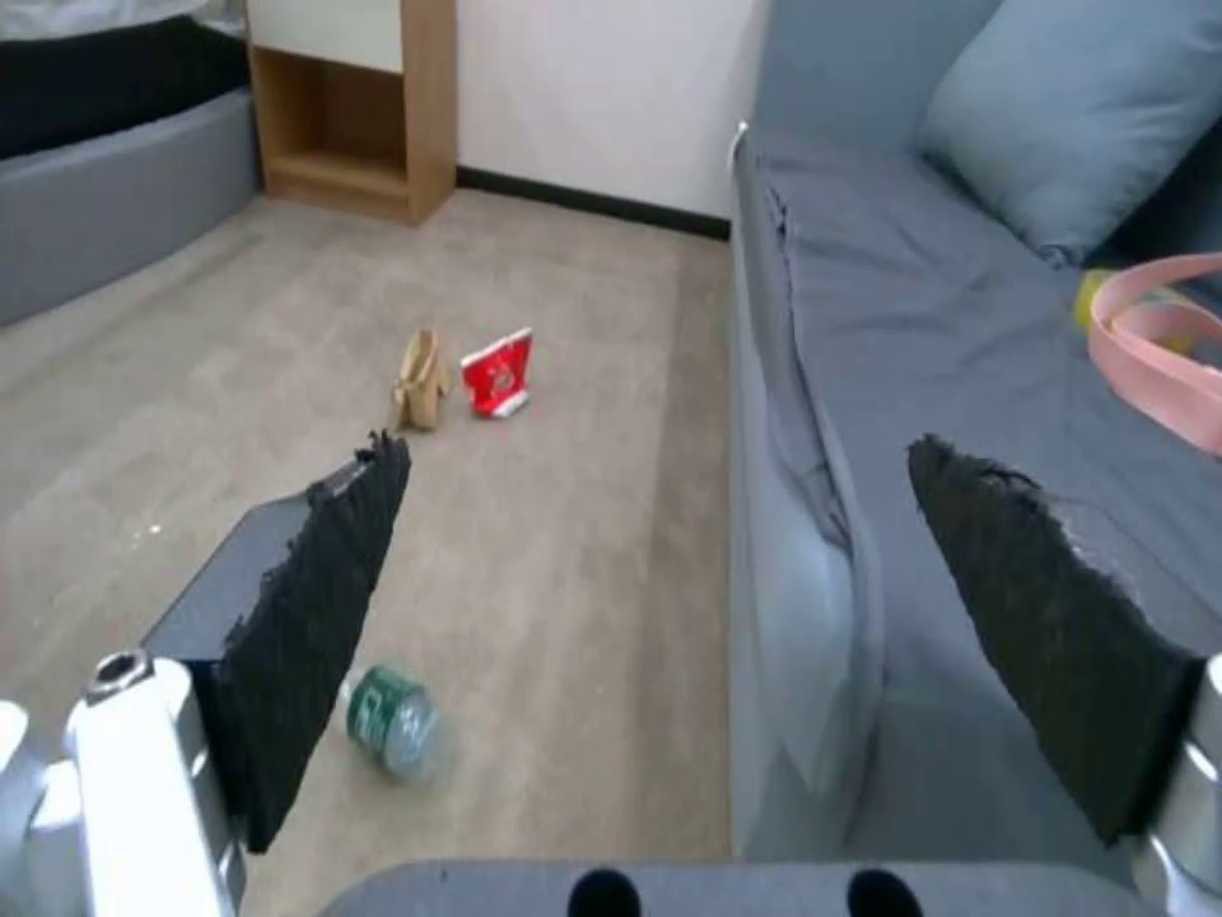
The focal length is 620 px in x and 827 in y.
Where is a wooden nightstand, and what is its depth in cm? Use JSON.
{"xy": [320, 91], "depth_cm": 173.8}
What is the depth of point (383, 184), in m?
1.59
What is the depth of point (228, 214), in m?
1.47
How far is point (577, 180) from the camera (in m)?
1.83
